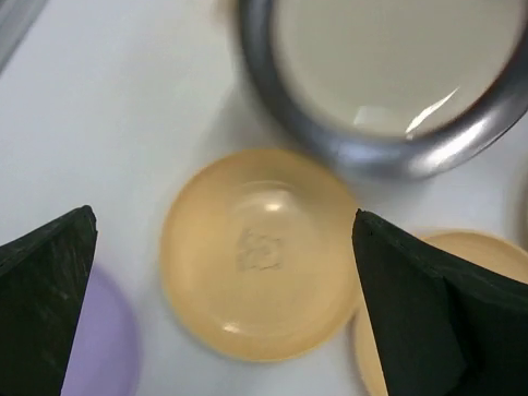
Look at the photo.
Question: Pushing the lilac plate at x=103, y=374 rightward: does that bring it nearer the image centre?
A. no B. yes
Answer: B. yes

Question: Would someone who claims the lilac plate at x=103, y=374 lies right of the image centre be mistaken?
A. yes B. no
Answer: A. yes

